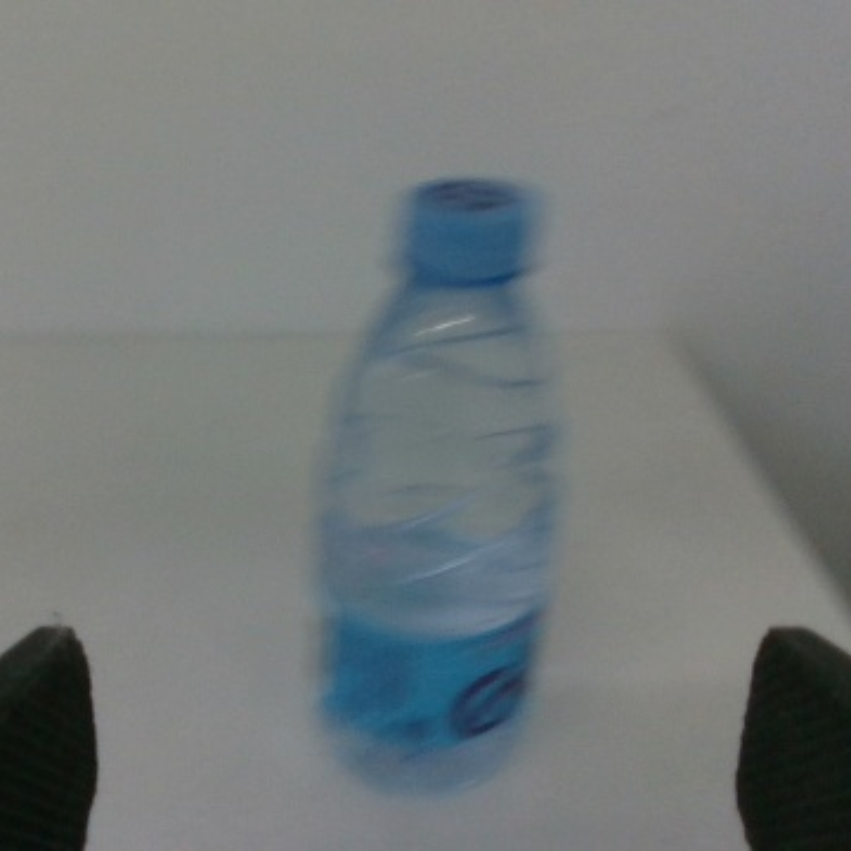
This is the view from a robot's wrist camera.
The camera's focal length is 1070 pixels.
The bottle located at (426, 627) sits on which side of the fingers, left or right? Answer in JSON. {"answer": "right"}
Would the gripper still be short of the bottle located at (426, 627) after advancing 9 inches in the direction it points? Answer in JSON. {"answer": false}
